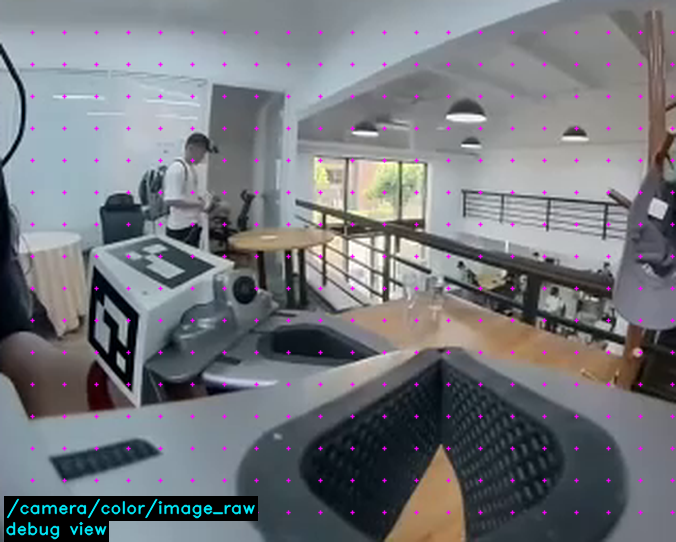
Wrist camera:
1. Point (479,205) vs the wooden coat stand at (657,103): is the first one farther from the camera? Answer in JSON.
{"value": true}
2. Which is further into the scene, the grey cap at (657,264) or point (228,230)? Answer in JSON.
{"value": "point (228,230)"}
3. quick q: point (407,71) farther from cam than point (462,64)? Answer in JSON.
{"value": false}
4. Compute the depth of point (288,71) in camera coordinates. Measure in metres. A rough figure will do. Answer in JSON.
{"value_m": 3.5}
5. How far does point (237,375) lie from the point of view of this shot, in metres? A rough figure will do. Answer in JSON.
{"value_m": 0.2}
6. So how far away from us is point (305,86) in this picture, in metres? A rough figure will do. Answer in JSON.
{"value_m": 3.6}
